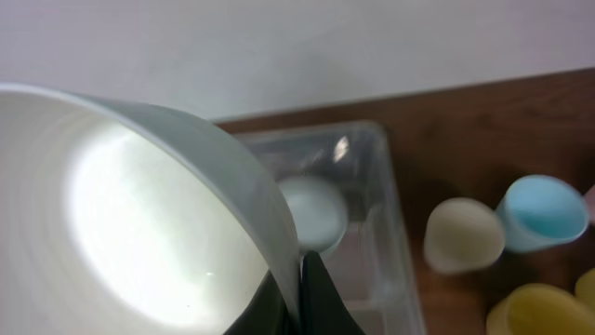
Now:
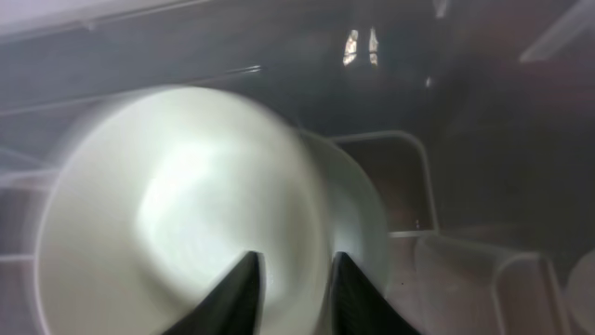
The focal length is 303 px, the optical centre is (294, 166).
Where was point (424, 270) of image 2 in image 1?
[366, 244]
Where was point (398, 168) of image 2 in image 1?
[355, 202]
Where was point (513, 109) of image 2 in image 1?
[405, 178]
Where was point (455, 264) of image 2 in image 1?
[379, 242]
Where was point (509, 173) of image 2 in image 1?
[403, 204]
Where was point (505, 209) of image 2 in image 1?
[400, 219]
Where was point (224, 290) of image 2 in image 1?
on the gripper
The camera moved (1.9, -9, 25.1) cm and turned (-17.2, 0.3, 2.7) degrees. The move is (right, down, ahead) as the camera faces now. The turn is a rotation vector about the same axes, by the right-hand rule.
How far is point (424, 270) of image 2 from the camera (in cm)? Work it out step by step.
Same point in image 1: (366, 244)
Lens distortion: small
Without the rotation = (366, 244) rotated by (17.2, -0.3, -2.7) degrees = (364, 148)
Parallax in y = 148 - 270 = -122 px
Pixels from centre = 148 - 166 = -18 px
Depth = (focal length * move down - pixels from centre * move ahead) / parallax = (303 * (-9) - (-18) * 25.1) / (-122) = (-2727 - (-451.8)) / (-122) = -2275.2 / (-122) = 18.6 cm
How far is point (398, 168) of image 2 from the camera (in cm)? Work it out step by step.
Same point in image 1: (355, 202)
Lens distortion: small
Without the rotation = (355, 202) rotated by (17.2, -0.3, -2.7) degrees = (353, 107)
Parallax in y = 107 - 168 = -61 px
Pixels from centre = 107 - 166 = -59 px
Depth = (focal length * move down - pixels from centre * move ahead) / parallax = (303 * (-9) - (-59) * 25.1) / (-61) = (-2727 - (-1480.9)) / (-61) = -1246.1 / (-61) = 20.4 cm
